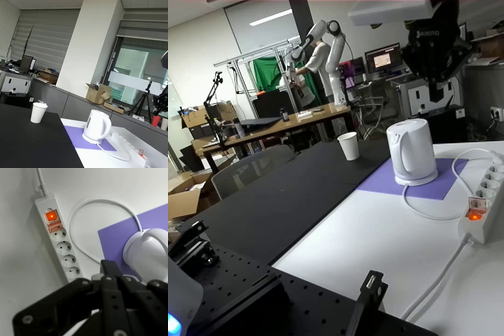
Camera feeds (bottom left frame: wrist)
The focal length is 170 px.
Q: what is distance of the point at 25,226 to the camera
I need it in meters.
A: Around 0.426 m.
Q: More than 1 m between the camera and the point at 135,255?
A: no
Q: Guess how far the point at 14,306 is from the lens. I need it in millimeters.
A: Roughly 545 mm from the viewpoint.
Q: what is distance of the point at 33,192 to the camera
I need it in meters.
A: Maybe 0.392 m.
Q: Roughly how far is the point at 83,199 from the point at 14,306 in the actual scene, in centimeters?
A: Just about 39.8 cm.
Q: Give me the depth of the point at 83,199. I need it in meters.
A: Roughly 0.430 m.
